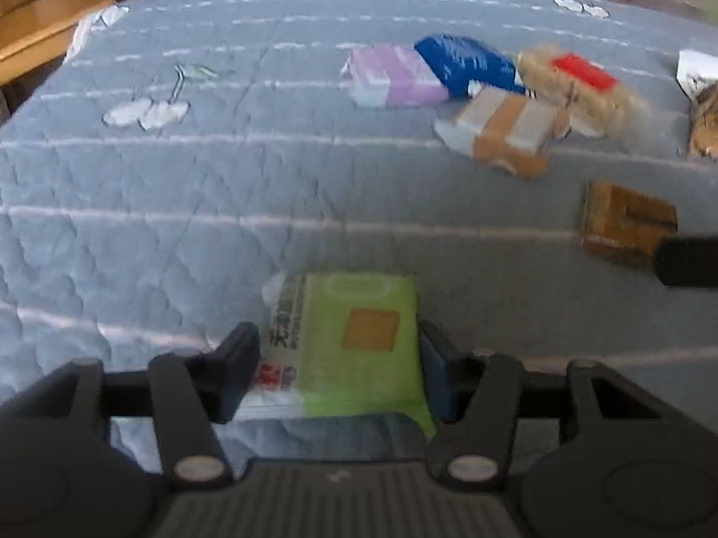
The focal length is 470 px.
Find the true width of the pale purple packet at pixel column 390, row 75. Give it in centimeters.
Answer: 4.8 cm.
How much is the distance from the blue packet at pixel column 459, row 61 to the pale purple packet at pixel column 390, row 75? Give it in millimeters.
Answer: 42 mm.
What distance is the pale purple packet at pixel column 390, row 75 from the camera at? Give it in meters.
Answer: 0.258 m.
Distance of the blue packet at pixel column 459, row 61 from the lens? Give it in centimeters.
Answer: 25.6 cm.
